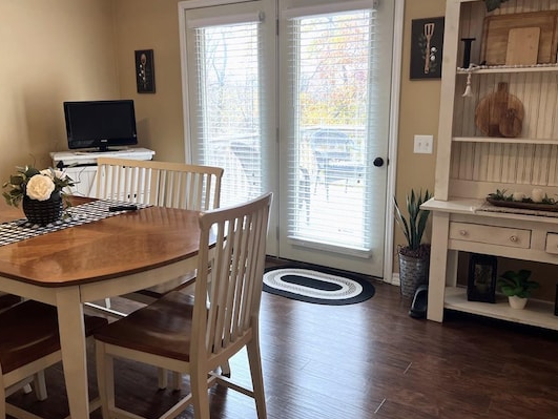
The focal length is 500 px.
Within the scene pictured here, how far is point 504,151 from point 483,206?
442mm

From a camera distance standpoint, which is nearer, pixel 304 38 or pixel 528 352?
pixel 528 352

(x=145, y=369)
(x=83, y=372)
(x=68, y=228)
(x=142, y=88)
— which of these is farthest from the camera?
(x=142, y=88)

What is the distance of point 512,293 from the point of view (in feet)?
9.47

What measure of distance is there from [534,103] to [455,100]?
43cm

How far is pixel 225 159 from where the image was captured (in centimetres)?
426

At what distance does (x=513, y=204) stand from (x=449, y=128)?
0.55 m

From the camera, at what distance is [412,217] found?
328cm

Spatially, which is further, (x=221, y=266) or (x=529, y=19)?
(x=529, y=19)

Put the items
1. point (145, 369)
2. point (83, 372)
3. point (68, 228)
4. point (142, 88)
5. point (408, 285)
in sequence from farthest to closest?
point (142, 88)
point (408, 285)
point (145, 369)
point (68, 228)
point (83, 372)

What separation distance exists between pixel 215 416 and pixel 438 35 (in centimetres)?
256

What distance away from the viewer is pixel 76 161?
157 inches

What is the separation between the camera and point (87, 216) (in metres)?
2.31

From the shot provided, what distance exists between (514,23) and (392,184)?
122 centimetres

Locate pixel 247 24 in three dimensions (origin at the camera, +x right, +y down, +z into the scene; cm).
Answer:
(-25, -144, 387)

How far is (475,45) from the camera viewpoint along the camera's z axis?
3.00 metres

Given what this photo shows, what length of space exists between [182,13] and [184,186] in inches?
86.6

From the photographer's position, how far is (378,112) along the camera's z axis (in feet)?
11.3

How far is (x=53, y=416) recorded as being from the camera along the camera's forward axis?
2.13 m

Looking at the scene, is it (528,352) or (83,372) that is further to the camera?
(528,352)

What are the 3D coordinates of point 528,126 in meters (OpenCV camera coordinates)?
(1.46, -0.49, 2.95)

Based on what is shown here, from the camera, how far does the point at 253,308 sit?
1.96 meters

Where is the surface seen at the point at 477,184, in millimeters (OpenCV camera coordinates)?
(1233, -157, 3126)
